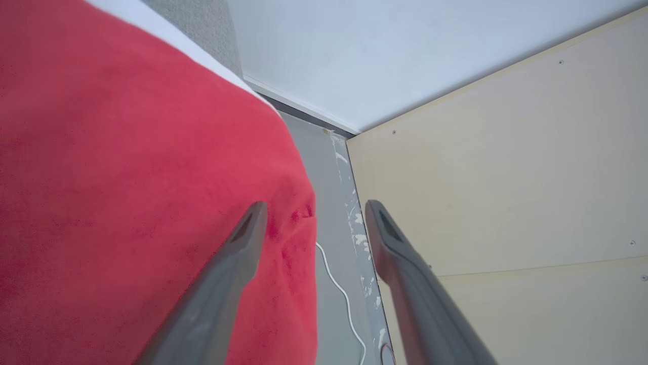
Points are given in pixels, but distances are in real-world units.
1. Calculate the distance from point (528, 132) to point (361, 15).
About 21.0 in.
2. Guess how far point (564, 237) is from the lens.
About 24.0 in.
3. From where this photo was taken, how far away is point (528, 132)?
About 25.6 in.
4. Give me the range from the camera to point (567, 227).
About 23.8 in.
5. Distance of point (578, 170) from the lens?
About 23.5 in.
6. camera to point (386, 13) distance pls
About 19.5 in.
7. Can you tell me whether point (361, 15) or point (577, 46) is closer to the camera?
Point (361, 15).
